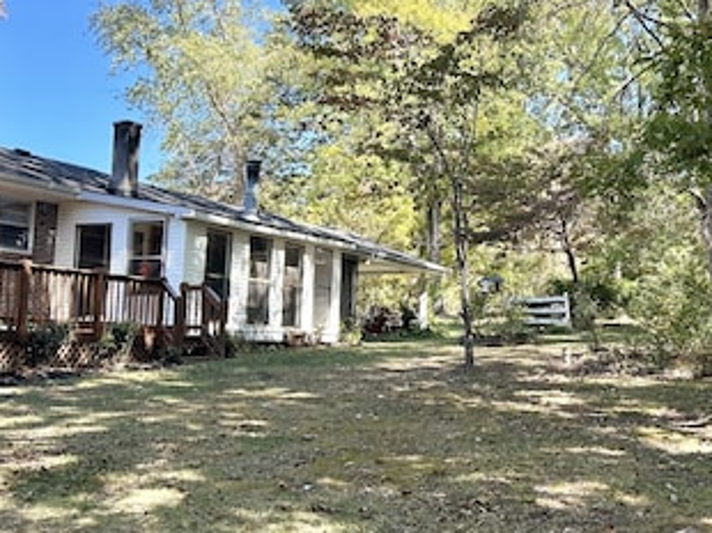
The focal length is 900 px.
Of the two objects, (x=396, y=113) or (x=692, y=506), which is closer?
(x=692, y=506)

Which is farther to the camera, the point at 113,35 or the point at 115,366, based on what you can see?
the point at 113,35

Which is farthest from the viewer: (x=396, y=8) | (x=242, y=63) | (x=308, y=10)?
(x=242, y=63)

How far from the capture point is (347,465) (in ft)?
21.3

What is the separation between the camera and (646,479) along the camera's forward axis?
6.00m

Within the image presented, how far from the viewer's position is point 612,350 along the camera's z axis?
1333 centimetres

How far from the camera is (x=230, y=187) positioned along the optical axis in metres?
34.1

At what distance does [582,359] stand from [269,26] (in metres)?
23.1

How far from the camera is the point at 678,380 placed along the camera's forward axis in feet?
35.5

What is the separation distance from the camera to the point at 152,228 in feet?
56.7

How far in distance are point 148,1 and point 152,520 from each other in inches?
1189

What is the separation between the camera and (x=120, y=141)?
17834 millimetres

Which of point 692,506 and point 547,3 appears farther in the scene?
point 547,3

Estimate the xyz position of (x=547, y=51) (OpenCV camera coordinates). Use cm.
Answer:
(437, -490, 1976)

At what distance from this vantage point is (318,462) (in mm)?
6558

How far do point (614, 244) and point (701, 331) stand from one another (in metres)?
14.3

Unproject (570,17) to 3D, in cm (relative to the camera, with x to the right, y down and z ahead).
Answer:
(359, -418, 1443)

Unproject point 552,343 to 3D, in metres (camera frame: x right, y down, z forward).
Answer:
(3.97, 1.54, 17.94)

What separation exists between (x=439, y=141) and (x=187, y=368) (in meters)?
4.95

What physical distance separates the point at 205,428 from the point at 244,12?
88.7ft

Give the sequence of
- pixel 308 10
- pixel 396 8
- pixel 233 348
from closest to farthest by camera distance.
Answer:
pixel 308 10, pixel 233 348, pixel 396 8

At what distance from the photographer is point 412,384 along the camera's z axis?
36.6 ft

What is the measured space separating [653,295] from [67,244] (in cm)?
1036
